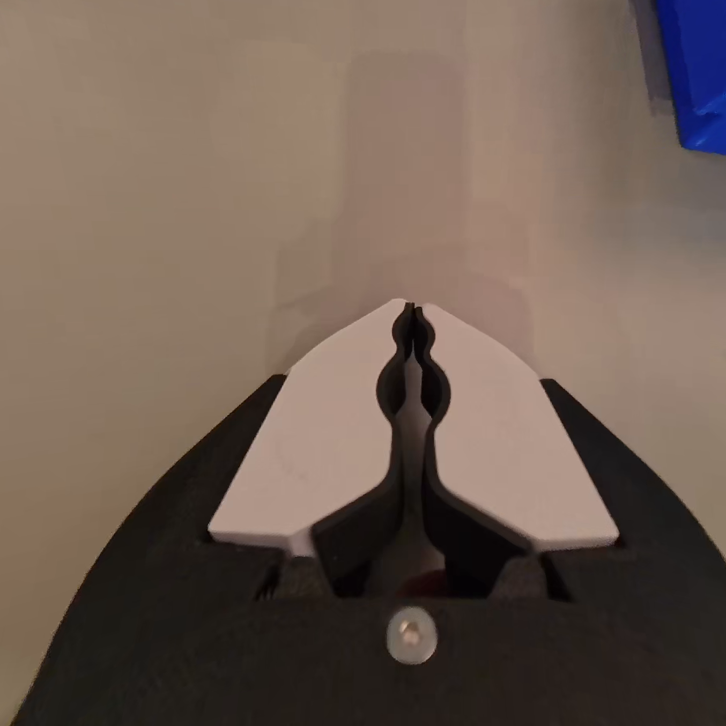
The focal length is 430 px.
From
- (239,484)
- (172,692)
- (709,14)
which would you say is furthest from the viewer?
(709,14)

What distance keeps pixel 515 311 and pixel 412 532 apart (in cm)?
8.6

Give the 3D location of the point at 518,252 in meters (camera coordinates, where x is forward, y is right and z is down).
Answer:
(0.162, 0.062, -0.044)

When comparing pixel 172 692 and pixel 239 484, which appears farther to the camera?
pixel 239 484

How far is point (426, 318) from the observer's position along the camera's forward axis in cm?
11.5

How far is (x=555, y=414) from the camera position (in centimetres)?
8.4

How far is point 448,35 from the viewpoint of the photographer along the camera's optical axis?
0.582 ft

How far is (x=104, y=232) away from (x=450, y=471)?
5.48 inches

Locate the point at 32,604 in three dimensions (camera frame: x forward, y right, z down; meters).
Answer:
(0.131, -0.086, 0.063)

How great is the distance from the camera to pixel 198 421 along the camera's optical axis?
142 mm

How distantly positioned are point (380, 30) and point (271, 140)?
2.86 inches

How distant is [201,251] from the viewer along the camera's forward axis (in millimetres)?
152

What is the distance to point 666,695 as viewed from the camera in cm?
4.5

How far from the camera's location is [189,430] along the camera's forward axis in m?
0.141

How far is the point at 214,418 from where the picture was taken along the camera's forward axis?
0.468 feet

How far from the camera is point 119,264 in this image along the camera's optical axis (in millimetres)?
149

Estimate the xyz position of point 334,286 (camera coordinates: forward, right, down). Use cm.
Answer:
(15.3, -0.9, -2.8)

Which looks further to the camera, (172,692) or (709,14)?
(709,14)

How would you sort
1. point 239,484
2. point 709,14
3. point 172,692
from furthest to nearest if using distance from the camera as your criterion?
point 709,14 > point 239,484 > point 172,692

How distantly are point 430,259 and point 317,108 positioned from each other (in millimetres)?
75

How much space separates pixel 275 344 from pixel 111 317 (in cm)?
5.0

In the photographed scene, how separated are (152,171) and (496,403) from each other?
0.467ft
